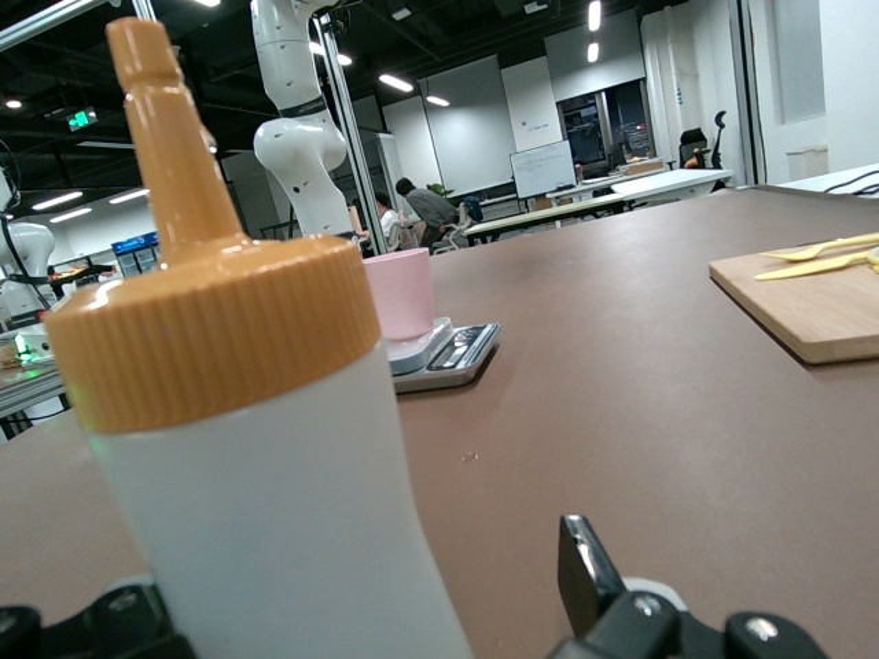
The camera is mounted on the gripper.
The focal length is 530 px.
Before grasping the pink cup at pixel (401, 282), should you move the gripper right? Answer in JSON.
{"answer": false}
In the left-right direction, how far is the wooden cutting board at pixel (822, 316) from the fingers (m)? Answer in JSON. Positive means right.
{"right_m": 0.297}
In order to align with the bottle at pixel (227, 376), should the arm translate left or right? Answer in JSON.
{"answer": "left"}
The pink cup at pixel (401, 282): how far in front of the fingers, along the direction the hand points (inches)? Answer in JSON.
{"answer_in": 14.6}
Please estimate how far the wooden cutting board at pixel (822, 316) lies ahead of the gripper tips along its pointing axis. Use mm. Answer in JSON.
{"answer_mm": 235}
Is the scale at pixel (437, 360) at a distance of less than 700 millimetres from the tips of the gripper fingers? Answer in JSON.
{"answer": true}
